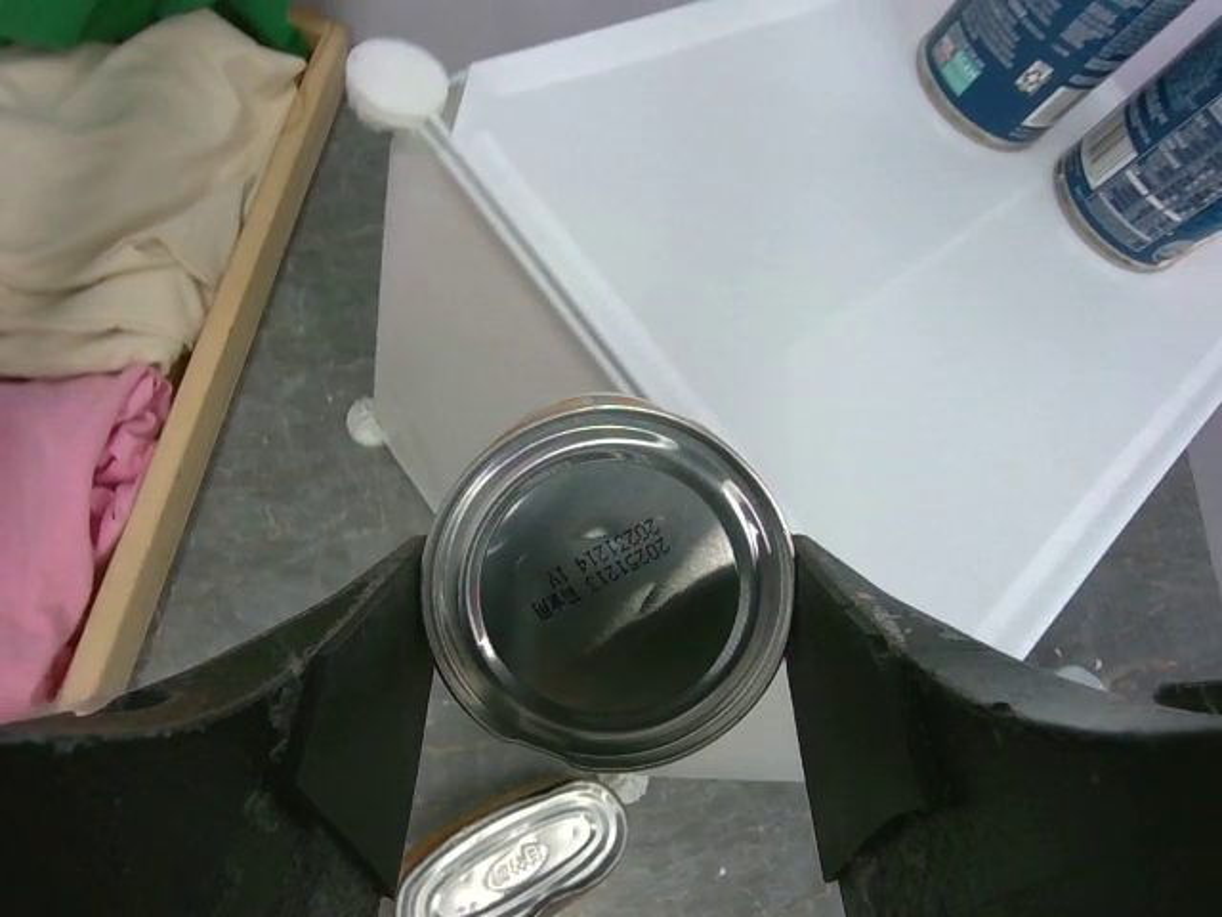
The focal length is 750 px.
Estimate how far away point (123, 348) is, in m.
0.444
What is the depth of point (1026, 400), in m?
0.322
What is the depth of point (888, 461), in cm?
28.2
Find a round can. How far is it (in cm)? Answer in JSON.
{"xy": [608, 577], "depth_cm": 12.7}
